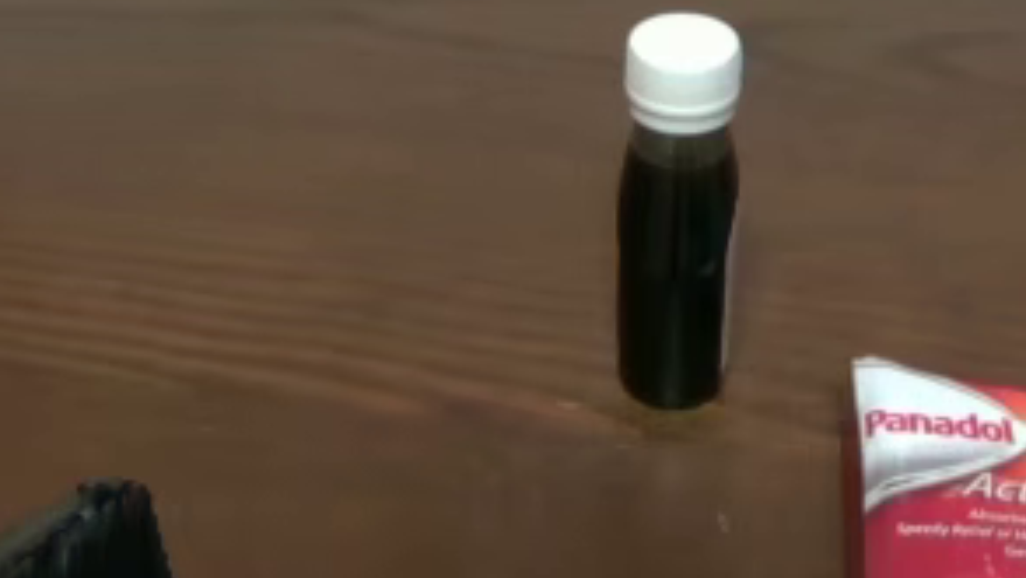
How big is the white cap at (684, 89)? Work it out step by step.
Real span ≈ 3.2 cm
Opposite edges: (684, 15), (684, 134)
Span in the image = 134 - 15 = 119 px
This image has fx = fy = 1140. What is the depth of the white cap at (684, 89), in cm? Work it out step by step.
Depth = focal length * real span / span in the image = 1140 * 3.2 / 119 = 30.7 cm
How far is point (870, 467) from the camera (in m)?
0.274
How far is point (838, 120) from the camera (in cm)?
47.5
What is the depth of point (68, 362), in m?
0.345
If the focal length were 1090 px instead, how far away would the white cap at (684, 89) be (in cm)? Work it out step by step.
Depth = focal length * real span / span in the image = 1090 * 3.2 / 119 = 29.3 cm
